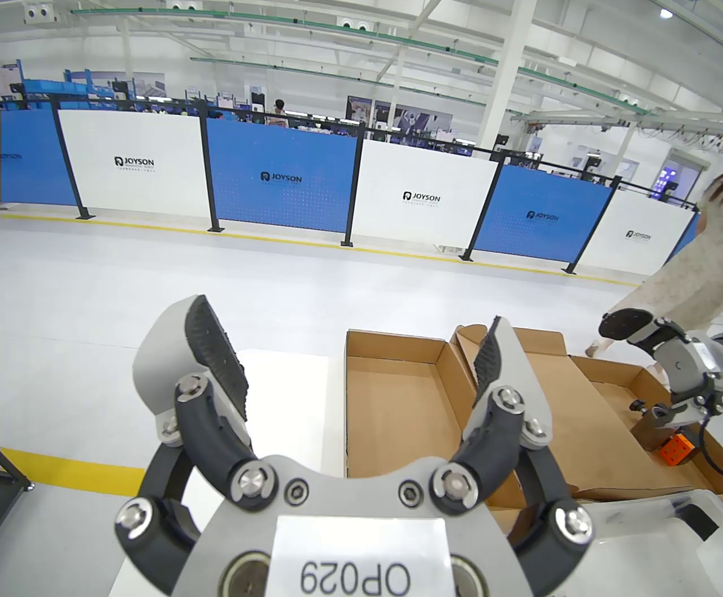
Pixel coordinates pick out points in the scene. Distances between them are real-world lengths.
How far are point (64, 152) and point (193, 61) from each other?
269.2 centimetres

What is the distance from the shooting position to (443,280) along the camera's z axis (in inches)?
99.73

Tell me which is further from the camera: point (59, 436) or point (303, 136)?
point (303, 136)

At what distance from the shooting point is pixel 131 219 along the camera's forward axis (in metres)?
2.662

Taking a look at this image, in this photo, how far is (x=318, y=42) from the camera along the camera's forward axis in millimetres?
4411

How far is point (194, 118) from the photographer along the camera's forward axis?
2293 mm

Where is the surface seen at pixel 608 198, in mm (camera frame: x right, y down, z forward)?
(2840, -1163, 2793)

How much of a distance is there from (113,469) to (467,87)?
6.546m

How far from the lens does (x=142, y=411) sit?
3.581ft

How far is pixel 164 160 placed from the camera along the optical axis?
8.040 feet

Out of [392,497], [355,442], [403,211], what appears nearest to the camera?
[392,497]

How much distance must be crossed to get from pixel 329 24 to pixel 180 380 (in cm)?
637.1

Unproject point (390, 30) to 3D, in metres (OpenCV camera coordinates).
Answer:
(0.698, -4.805, 4.461)

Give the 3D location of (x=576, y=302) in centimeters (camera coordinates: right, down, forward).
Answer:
(220.9, -1.6, 255.8)

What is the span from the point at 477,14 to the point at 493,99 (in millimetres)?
3040

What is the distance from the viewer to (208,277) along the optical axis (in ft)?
6.528

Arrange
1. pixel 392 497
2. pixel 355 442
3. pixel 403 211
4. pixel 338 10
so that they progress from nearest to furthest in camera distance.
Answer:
pixel 392 497 → pixel 355 442 → pixel 403 211 → pixel 338 10

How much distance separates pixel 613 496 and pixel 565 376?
0.866ft

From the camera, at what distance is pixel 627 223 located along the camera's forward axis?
2930 millimetres

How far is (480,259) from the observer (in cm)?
310.4

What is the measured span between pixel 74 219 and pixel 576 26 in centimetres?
748.1

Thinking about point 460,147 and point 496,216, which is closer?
point 460,147

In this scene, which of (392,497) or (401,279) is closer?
(392,497)
